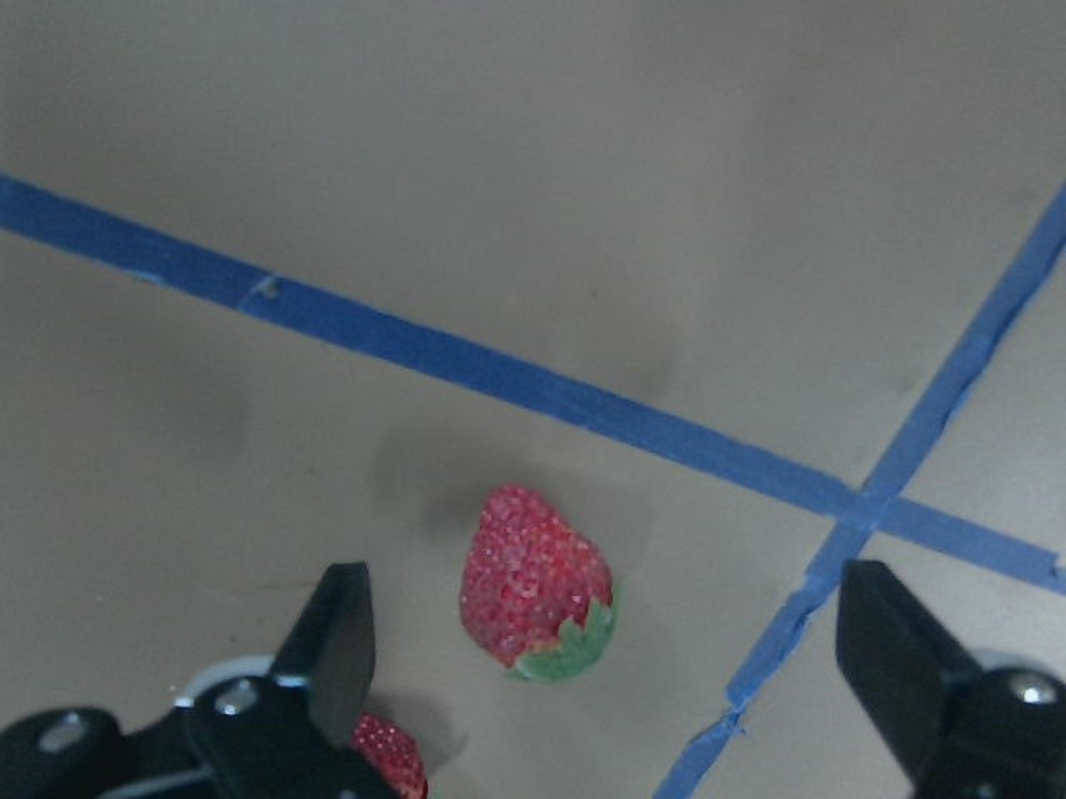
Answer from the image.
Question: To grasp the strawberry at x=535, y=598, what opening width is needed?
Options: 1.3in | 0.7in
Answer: 1.3in

